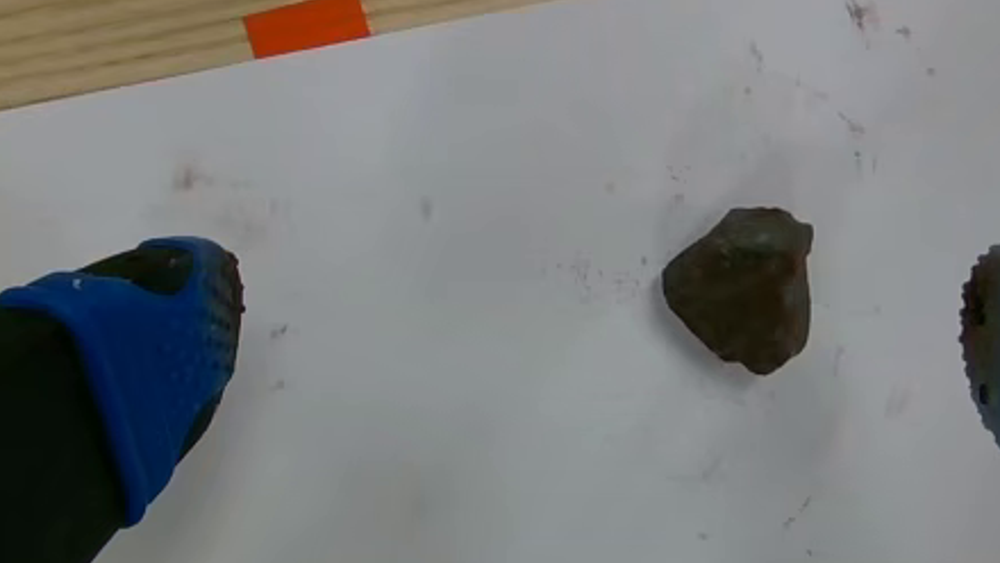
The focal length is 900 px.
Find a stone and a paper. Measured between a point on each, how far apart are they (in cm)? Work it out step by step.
Stone: pixel (735, 284), depth ≈ 14.5 cm
Paper: pixel (492, 552), depth ≈ 16.4 cm
Difference in the image plane ≈ 6.3 cm
Depth difference = 16.4 - 14.5 = 1.9 cm
Distance = √(difference in the image plane² + depth difference²) = √(6.3² + 1.9²) = 6.6 cm
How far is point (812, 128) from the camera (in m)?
0.16
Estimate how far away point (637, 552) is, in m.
0.17
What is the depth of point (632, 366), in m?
0.16
